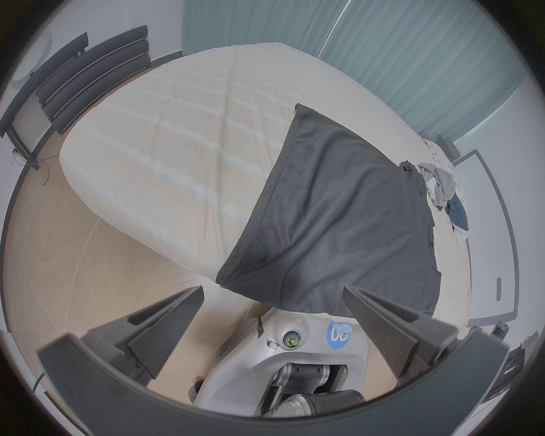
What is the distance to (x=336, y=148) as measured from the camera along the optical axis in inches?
11.27

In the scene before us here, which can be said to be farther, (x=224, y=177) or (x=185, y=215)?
(x=224, y=177)

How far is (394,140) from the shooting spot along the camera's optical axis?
0.47 metres

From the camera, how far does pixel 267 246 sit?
0.594 feet

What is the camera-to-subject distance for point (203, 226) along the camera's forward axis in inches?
6.67

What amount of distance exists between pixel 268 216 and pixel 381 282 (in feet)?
0.75

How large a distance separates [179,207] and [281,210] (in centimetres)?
13.4

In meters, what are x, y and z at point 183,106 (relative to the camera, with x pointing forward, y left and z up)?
(0.215, 0.171, 0.215)

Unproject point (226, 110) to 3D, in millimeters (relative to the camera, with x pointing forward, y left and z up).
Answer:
(239, 87, 206)

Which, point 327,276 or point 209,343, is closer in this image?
point 327,276

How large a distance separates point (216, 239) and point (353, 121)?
0.52 meters

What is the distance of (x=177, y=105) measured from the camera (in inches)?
8.37

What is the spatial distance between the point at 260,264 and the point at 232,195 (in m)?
0.10

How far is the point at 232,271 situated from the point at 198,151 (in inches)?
6.95

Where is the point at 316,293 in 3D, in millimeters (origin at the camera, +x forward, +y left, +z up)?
(179, -60, -101)

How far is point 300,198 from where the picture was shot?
0.21m

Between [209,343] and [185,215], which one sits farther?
[209,343]

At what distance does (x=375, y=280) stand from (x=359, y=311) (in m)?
0.20

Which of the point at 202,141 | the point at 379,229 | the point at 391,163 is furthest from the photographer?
the point at 391,163

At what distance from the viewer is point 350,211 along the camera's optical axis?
0.24m

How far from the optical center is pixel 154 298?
408mm

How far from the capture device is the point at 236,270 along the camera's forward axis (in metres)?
0.17

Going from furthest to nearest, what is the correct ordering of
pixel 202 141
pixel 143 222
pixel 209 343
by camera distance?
pixel 209 343 → pixel 202 141 → pixel 143 222
